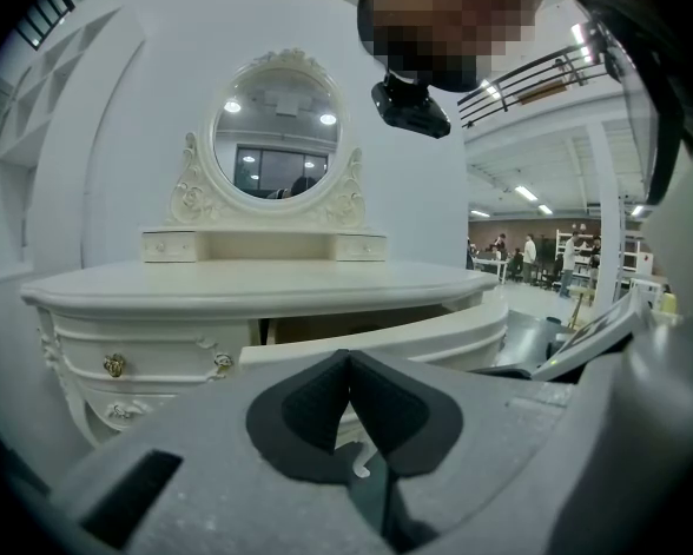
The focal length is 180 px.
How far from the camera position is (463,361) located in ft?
0.585

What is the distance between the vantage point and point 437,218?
0.790m

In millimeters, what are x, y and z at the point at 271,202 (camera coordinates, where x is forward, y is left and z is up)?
(514, 240, 239)

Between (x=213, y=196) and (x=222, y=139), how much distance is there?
223 mm

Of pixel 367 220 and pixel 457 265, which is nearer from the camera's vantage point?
pixel 367 220

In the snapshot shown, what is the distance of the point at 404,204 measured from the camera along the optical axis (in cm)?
70.2

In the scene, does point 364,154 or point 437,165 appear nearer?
point 364,154

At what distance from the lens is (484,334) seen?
0.184m

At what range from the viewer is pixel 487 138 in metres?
1.942

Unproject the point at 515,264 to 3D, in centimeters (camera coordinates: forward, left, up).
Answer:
(432.9, -533.4, 31.7)

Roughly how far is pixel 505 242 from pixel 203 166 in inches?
269.68

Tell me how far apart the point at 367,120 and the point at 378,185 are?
292 millimetres

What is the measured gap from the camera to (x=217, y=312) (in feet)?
0.559

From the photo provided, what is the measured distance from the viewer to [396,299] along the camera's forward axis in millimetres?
225

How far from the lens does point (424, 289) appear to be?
0.237 meters

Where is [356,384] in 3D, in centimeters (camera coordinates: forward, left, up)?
(9.5, -0.6, -6.2)

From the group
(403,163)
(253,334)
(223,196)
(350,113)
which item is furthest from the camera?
(403,163)

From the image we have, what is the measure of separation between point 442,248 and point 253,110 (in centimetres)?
102.7

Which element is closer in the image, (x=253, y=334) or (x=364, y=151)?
(x=253, y=334)

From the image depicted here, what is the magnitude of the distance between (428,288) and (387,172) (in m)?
0.606

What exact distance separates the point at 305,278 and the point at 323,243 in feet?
0.922

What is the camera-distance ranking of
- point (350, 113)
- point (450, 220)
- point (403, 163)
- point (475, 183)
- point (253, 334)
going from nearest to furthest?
point (253, 334) < point (350, 113) < point (403, 163) < point (450, 220) < point (475, 183)

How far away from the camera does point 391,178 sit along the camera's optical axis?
659 mm
